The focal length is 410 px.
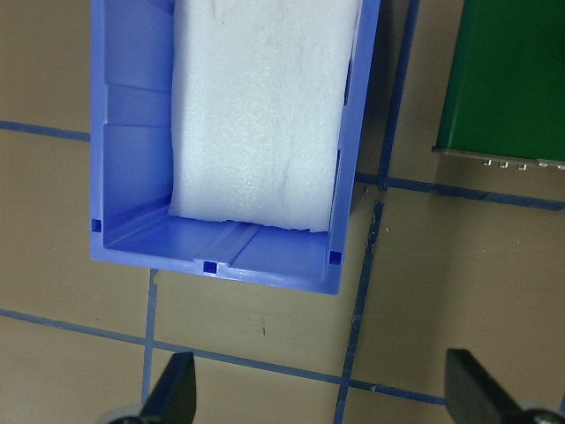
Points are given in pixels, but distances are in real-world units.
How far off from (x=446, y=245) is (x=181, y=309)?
306 millimetres

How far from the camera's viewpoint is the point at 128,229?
35.9 centimetres

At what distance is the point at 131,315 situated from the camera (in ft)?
1.619

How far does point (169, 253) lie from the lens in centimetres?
33.2

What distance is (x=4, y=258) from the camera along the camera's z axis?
1.642ft

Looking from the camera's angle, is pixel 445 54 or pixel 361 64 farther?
pixel 445 54

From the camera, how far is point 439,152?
0.348 m

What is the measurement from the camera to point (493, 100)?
1.087 ft

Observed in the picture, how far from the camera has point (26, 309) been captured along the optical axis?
0.511 meters

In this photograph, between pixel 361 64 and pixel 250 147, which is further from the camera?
pixel 250 147

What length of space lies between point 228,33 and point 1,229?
0.362 m

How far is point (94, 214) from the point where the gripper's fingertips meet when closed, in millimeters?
235

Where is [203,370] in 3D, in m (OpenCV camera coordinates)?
(-0.098, 0.190, 0.496)

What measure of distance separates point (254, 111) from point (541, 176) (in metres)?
0.289

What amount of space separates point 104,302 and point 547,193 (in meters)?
0.503

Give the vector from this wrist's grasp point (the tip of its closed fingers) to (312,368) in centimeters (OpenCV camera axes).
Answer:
(2.0, 12.3, 31.6)

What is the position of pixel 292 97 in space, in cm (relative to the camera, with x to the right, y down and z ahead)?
(0.7, -11.0, 38.8)

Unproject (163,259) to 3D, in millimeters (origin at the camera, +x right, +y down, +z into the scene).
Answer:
(-95, 36, 322)

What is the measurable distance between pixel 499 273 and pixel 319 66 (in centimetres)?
28.0

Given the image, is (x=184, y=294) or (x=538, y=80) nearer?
(x=538, y=80)

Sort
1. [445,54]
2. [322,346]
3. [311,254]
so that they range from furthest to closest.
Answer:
[322,346] → [445,54] → [311,254]

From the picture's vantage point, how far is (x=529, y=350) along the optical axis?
0.439 m

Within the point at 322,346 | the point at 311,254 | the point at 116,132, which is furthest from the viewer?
the point at 322,346

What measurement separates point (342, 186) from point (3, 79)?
41.2 centimetres

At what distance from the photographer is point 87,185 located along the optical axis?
466 mm

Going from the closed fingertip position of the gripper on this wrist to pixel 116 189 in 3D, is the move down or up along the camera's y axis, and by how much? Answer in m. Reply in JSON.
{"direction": "up", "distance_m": 0.077}

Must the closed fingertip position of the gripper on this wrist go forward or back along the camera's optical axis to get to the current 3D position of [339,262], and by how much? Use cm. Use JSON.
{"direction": "forward", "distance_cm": 14.4}
